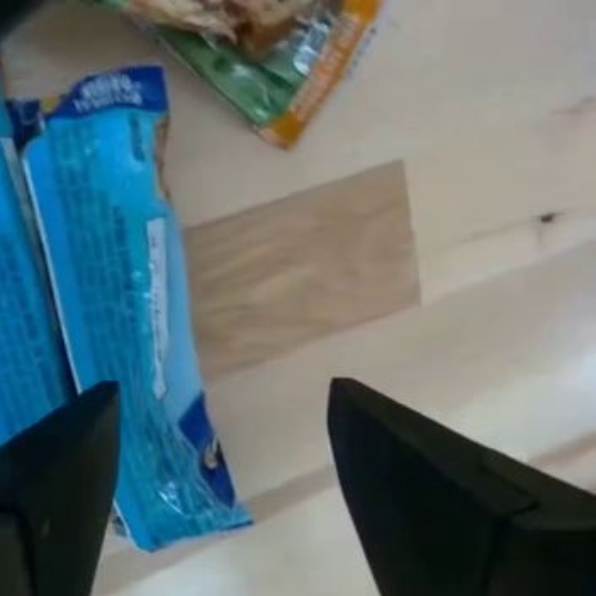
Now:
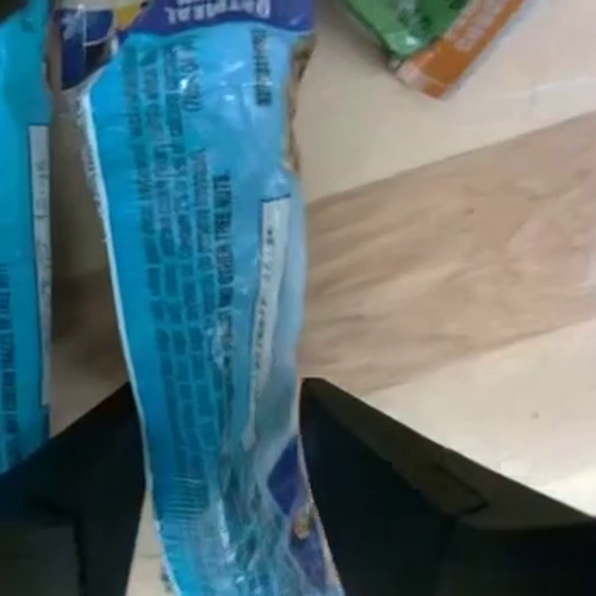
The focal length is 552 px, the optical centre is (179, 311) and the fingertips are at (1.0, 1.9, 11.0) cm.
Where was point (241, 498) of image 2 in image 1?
[156, 431]
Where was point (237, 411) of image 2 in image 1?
[145, 366]
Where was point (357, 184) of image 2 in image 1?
[238, 208]
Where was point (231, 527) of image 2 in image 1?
[149, 452]
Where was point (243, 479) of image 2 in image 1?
[157, 417]
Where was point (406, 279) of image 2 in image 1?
[279, 278]
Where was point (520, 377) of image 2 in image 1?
[369, 350]
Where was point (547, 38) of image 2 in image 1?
[359, 112]
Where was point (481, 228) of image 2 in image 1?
[329, 241]
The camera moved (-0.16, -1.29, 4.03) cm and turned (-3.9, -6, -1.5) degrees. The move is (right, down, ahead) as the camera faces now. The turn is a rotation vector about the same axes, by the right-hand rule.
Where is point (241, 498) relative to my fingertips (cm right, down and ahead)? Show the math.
Match in image 1: (156, 431)
Lens distortion: small
Without the rotation = (156, 431) rotated by (3.9, 6, 1.5) degrees = (211, 392)
Disparity in y = 392 - 498 = -106 px
Pixels from centre = 392 - 311 = 81 px
Depth = (focal length · move down - pixels from centre · move ahead) / disparity = (552 · (-1.29) - 81 · 4.03) / (-106) = (-712.08 - 326.43) / (-106) = -1038.51 / (-106) = 9.8 cm
Right of the camera = (x - centre x) · depth / focal length = (241 - 179) · 9.8 / 552 = 1.1 cm
Down from the camera = (y - centre y) · depth / focal length = (498 - 311) · 9.8 / 552 = 3.3 cm
From the fingertips = (right, down, depth) - fingertips = (1.1, 3.3, 9.8) - (1.0, 1.9, 11.0) = (0.1, 1.4, -1.2) cm
If I closed now, would that point be between the fingertips? yes
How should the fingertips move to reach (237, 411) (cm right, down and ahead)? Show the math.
Match in image 1: (145, 366)
Lens distortion: small
Without the rotation = (145, 366) rotated by (3.9, 6, 1.5) degrees = (202, 328)
Disparity in y = 328 - 411 = -83 px
Pixels from centre = 328 - 311 = 17 px
Depth = (focal length · move down - pixels from centre · move ahead) / disparity = (552 · (-1.29) - 17 · 4.03) / (-83) = (-712.08 - 68.51) / (-83) = -780.59 / (-83) = 9.4 cm
Right of the camera = (x - centre x) · depth / focal length = (237 - 179) · 9.4 / 552 = 1.0 cm
Down from the camera = (y - centre y) · depth / focal length = (411 - 311) · 9.4 / 552 = 1.7 cm
From the fingertips = (right, down, depth) - fingertips = (1.0, 1.7, 9.4) - (1.0, 1.9, 11.0) = (0.0, -0.2, -1.6) cm
If I closed now, would that point be between the fingertips? yes
